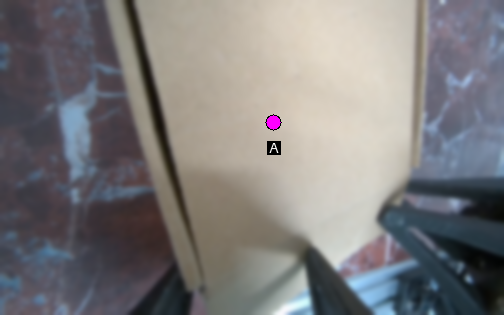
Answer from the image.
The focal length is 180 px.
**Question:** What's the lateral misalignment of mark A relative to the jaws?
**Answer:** right by 0.009 m

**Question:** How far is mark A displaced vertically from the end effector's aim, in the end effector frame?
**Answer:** up by 0.068 m

